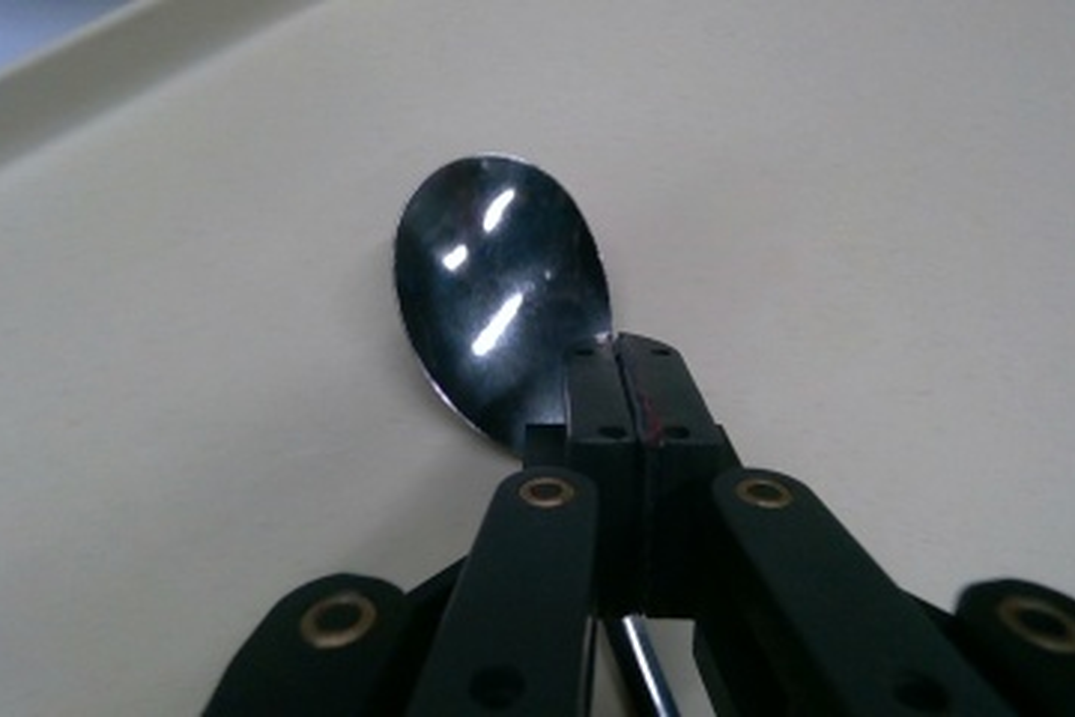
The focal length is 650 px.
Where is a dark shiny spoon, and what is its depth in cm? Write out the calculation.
Location: (503, 291)
Endpoints: (412, 343), (594, 253)
Apparent size = sqrt((594 - 412)^2 + (343 - 253)^2) = 203 px
True size: about 3.1 cm
Distance = focal length * true size / apparent size = 650 * 3.1 / 203 = 9.9 cm
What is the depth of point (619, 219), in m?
0.132
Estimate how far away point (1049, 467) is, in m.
0.118
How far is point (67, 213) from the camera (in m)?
0.124
